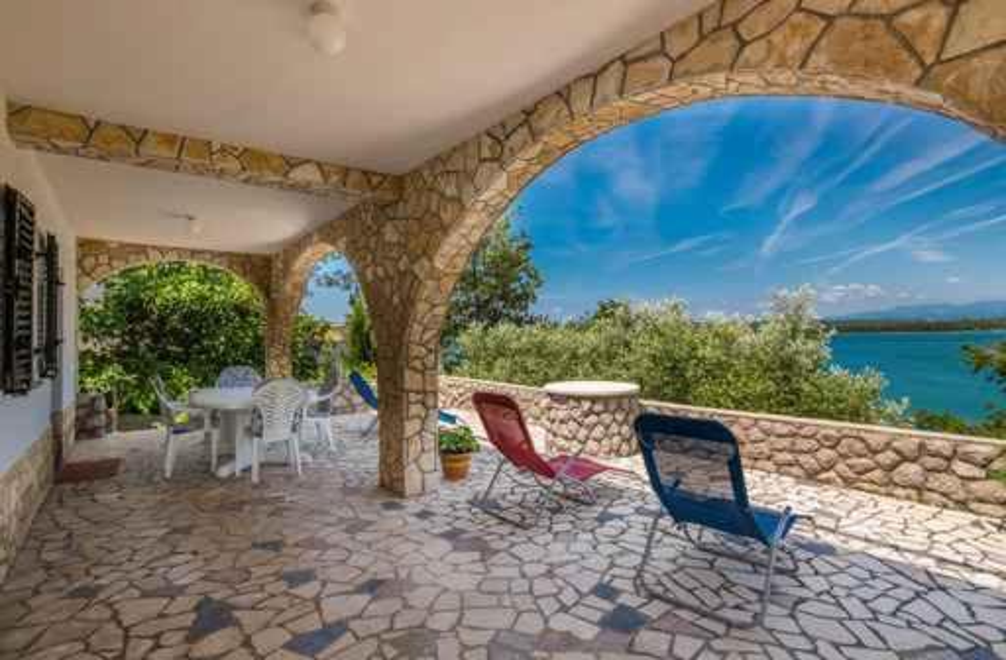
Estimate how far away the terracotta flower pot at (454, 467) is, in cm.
465.2
